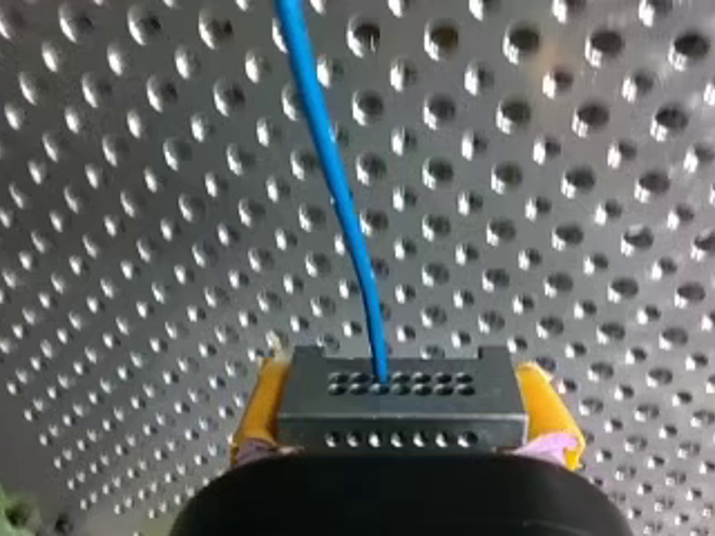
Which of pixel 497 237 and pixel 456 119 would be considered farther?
pixel 497 237

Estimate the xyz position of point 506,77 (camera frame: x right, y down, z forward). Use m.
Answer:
(0.039, -0.050, 0.176)

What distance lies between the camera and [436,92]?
0.183 meters

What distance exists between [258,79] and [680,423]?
0.195 metres

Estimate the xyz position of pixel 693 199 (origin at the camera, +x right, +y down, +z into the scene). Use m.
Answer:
(0.095, -0.019, 0.188)

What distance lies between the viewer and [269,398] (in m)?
0.119

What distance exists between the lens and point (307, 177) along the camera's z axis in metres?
0.209

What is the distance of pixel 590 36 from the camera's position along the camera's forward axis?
0.166 m

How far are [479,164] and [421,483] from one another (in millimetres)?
130

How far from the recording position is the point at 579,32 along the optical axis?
165 mm

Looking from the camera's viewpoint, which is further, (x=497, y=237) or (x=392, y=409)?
(x=497, y=237)

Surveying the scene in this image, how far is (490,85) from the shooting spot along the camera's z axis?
0.179 meters

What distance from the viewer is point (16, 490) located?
0.385 metres

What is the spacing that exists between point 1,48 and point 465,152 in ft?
0.448

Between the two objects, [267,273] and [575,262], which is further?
[267,273]

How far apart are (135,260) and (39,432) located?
14.5 centimetres

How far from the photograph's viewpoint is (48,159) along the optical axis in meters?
0.224

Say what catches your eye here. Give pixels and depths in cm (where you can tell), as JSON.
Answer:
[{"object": "blue cable", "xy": [334, 168]}, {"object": "dark grey connector", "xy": [403, 400], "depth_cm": 10.9}]
